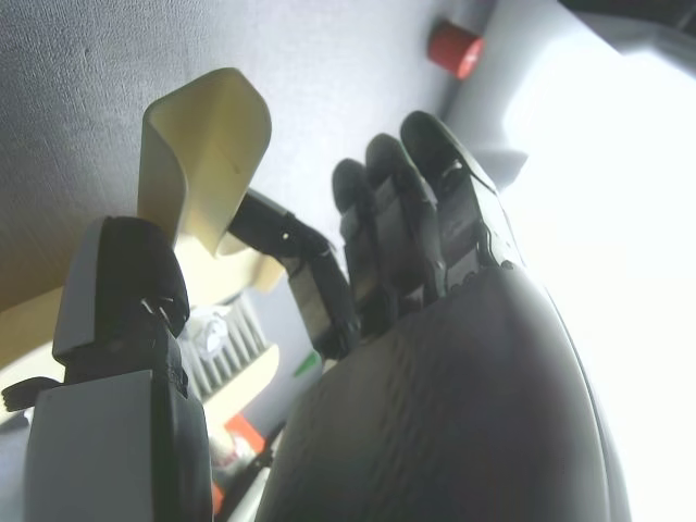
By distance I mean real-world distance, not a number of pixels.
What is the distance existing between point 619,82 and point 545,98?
5.6 centimetres

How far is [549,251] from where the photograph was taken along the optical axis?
1.306ft

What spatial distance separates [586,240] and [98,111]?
1.294ft

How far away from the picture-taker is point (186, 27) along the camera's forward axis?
0.415ft

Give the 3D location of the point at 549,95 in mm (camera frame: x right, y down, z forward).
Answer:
(150, -154, 301)

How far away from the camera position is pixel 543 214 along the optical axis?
37.3 centimetres

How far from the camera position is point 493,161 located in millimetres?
366

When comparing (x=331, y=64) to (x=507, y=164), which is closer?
(x=331, y=64)

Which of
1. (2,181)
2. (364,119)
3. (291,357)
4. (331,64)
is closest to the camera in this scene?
(2,181)

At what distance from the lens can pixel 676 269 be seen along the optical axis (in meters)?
0.33

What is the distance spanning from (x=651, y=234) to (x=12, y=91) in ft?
1.38

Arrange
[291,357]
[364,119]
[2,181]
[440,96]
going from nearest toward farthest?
[2,181] < [364,119] < [440,96] < [291,357]

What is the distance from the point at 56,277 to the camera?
5.75 inches

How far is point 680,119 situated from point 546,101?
3.83 inches

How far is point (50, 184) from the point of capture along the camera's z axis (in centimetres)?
12.3

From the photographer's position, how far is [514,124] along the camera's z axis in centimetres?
33.4

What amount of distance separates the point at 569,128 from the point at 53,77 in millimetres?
340

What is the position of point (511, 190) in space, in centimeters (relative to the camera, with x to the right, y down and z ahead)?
(14.6, -9.1, 37.6)

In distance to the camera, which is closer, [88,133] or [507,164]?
[88,133]

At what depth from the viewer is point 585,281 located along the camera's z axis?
396 mm

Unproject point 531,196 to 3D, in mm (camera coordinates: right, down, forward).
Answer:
(163, -84, 367)

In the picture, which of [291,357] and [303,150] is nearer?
[303,150]

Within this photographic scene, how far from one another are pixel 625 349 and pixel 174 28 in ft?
1.67
